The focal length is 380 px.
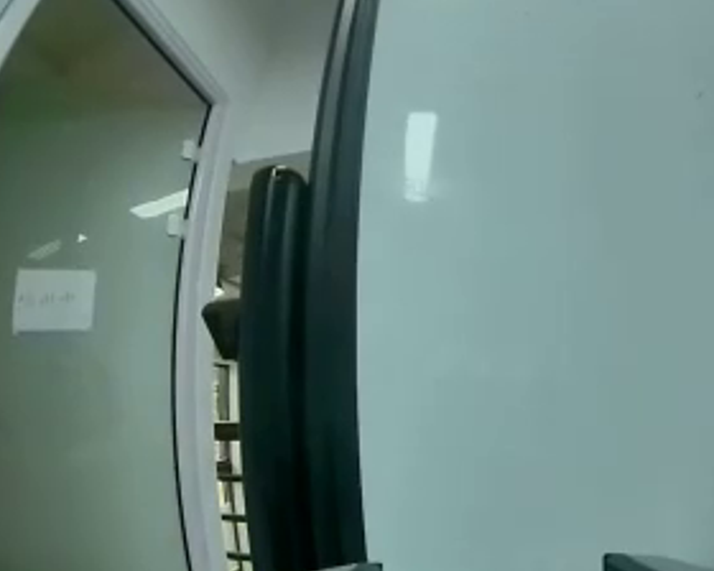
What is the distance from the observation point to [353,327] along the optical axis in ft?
0.446

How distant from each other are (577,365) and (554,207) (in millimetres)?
62

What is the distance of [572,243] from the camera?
0.132m

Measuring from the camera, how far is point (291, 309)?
0.135 meters

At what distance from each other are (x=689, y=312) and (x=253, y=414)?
6.56 inches

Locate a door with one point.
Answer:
[70, 393]

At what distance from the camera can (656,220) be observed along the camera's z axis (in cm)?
12.8

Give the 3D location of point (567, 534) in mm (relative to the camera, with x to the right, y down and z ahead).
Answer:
(71, 88, 103)

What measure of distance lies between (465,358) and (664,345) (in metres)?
0.079

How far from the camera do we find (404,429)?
12.5 cm

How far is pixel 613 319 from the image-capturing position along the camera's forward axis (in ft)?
0.397

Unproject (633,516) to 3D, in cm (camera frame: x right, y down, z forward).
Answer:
(9.8, 8.3, 9.8)

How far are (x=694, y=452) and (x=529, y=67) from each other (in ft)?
0.591

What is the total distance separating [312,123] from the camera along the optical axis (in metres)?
1.714

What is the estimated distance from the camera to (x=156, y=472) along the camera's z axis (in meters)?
1.296

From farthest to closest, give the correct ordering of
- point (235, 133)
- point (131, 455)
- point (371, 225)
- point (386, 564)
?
point (235, 133) > point (131, 455) > point (371, 225) > point (386, 564)

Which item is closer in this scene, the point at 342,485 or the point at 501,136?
the point at 342,485

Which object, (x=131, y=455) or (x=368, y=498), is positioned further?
(x=131, y=455)
